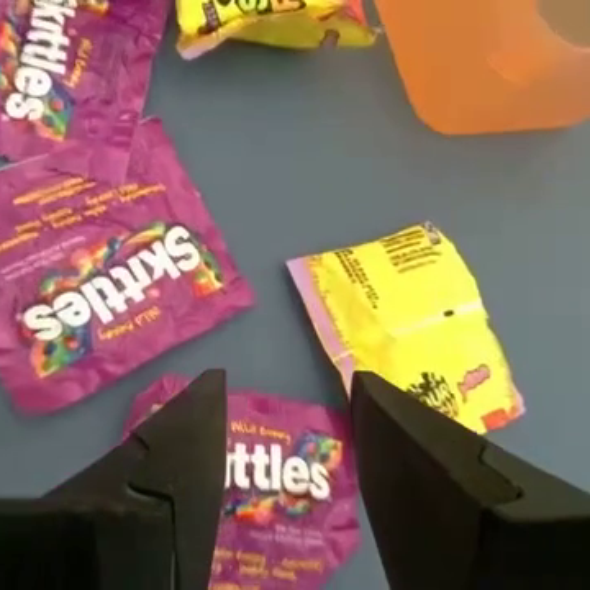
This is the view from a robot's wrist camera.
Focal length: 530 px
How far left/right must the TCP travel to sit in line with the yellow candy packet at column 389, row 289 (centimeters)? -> Seen from the wrist camera, the yellow candy packet at column 389, row 289 is offset from the fingertips by 4.1 cm to the right.
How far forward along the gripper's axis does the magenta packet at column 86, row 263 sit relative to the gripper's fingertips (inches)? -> Along the tool axis, the magenta packet at column 86, row 263 sits beyond the tool tip by 2.3 in.
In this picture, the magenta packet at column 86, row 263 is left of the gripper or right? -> Compared with the jaws, the magenta packet at column 86, row 263 is off to the left.
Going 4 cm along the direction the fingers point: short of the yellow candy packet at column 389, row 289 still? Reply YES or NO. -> YES
